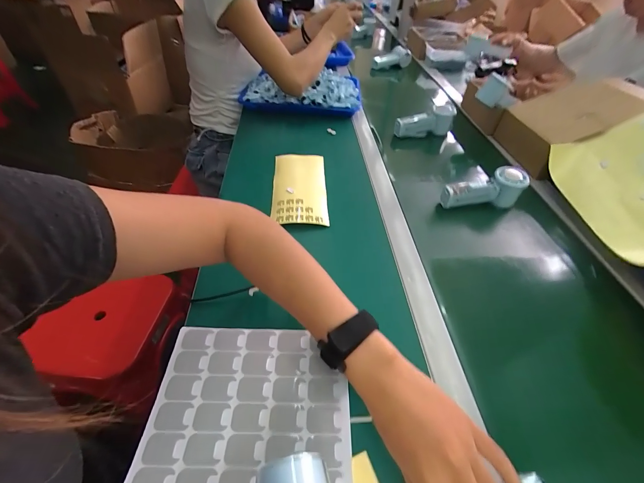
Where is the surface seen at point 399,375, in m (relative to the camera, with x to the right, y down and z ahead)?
(0.068, 0.118, 0.262)

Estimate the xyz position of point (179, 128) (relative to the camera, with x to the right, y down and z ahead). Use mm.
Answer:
(-616, -490, 1283)

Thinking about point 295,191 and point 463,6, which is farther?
point 463,6

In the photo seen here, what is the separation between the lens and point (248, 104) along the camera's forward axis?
0.80 meters

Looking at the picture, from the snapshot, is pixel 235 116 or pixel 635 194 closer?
pixel 635 194

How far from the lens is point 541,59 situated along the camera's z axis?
1101 mm

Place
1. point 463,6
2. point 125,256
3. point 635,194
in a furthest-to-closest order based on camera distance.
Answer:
1. point 463,6
2. point 635,194
3. point 125,256

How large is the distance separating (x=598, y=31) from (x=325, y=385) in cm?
146.1

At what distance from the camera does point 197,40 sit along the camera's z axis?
703 millimetres

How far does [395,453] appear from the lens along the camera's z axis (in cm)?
23.6

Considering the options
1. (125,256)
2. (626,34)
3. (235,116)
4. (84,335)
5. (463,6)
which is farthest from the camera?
(463,6)

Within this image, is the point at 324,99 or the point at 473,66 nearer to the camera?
the point at 324,99

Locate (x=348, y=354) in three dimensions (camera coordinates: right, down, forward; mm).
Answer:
(24, 103, 268)

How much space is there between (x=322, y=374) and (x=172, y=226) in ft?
0.72

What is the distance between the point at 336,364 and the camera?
0.922 ft

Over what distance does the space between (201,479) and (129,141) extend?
146.7cm

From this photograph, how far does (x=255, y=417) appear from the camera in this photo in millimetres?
295

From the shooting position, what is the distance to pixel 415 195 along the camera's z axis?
2.008 ft

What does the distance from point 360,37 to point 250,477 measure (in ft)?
5.62

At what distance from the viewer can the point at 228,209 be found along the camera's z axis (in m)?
0.31

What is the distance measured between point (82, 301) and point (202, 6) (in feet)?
2.33

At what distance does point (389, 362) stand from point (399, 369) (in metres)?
0.01

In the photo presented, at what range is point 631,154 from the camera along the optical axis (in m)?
0.51
